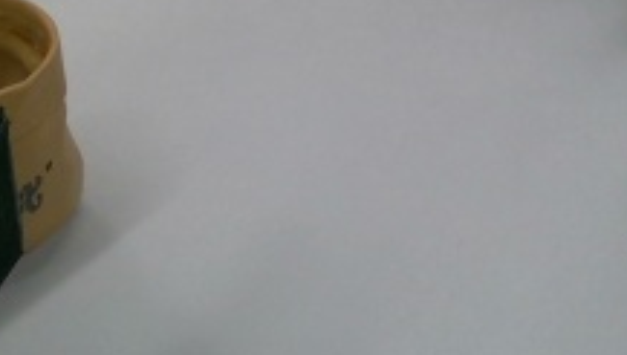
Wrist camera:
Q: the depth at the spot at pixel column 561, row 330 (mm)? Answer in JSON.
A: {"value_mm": 242}
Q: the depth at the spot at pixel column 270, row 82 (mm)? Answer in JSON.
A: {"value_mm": 313}
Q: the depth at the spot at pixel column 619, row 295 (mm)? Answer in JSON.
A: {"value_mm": 256}
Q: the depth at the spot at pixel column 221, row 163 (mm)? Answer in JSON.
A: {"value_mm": 271}
